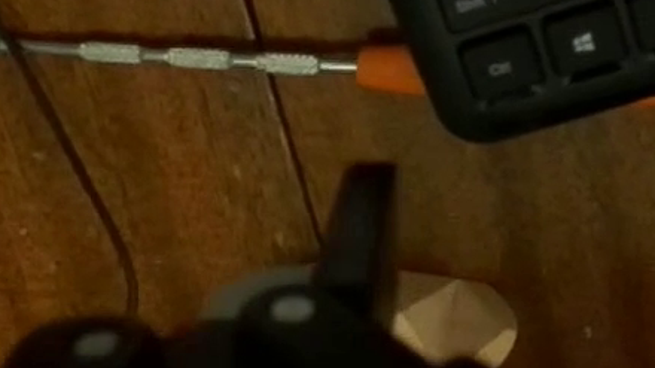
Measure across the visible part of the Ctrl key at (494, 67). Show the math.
Physical size ≈ 2.0 cm
Opposite edges: (467, 76), (536, 56)
Size in the image = √((536 - 467)² + (76 - 56)²) = 72 px
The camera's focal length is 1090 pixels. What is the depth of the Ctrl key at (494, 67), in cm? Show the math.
Depth = focal length × physical size / size in the image = 1090 × 2.0 / 72 = 30.3 cm
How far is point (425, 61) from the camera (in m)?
0.302
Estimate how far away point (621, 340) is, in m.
0.363
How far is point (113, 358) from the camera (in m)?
0.104
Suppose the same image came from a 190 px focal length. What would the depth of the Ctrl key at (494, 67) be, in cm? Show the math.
Depth = focal length × physical size / size in the image = 190 × 2.0 / 72 = 5.3 cm
